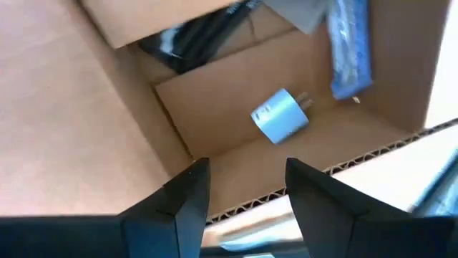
**Question:** With respect to the gripper's fingertips, which is farther: the small white plug adapter or the blue packet at x=349, y=49?
1: the blue packet 2: the small white plug adapter
**Answer:** 1

**Question:** Please indicate whether the gripper jaws are to the right or left of the dark packet at x=200, y=36 in the image.
1: right 2: left
**Answer:** 1

**Question:** Tell me whether the dark packet at x=200, y=36 needs to go down or up in the image to reach the small white plug adapter.
1: up 2: down
**Answer:** 2

